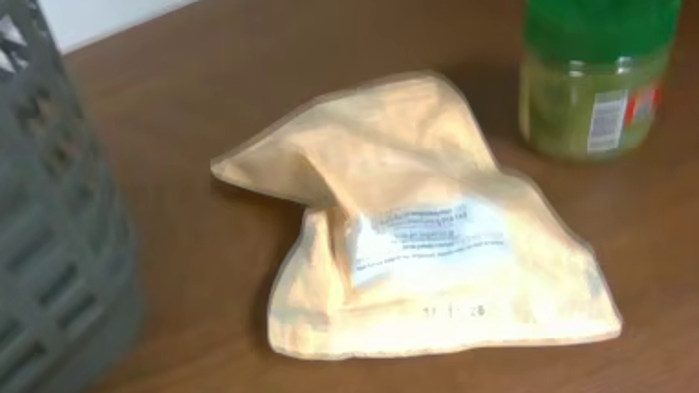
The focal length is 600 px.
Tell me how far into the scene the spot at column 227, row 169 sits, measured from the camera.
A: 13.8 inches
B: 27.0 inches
A
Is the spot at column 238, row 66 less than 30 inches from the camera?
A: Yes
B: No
A
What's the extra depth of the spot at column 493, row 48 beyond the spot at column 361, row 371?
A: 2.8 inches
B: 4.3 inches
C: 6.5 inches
C
